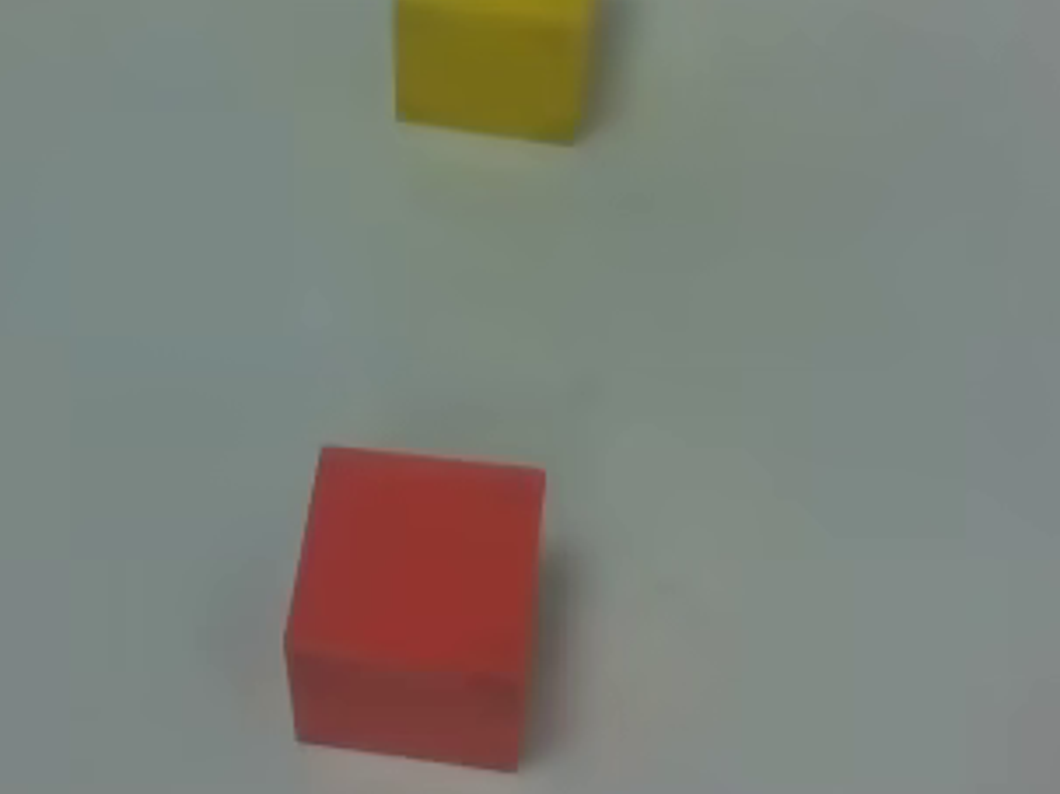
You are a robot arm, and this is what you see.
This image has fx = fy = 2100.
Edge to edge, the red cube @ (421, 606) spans 41 millimetres.
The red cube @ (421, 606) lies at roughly 356 millimetres from the camera.
